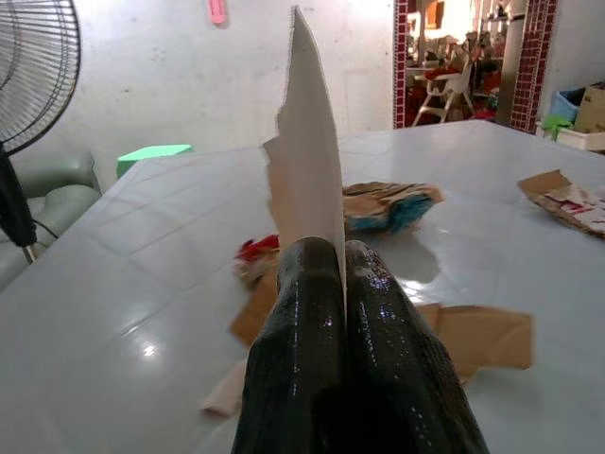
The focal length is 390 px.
[request] Depth to the point at (454, 296), please. Answer in a sentence.
[reply] Its depth is about 28.4 centimeters.
[request] More than 70 centimeters between the camera and the point at (573, 278)? Reply YES or NO.
[reply] NO
[request] Which of these is closer to the viewer: the point at (374, 199) or the point at (230, 331)? Answer in a sentence.
[reply] That would be the point at (230, 331).
[request] Give the depth of the point at (32, 412) relative to the camera. Tell me briefly.
[reply] Around 21.8 centimeters.
[request] Report the depth value at the point at (156, 323). Tell me briefly.
[reply] About 28.5 centimeters from the camera.
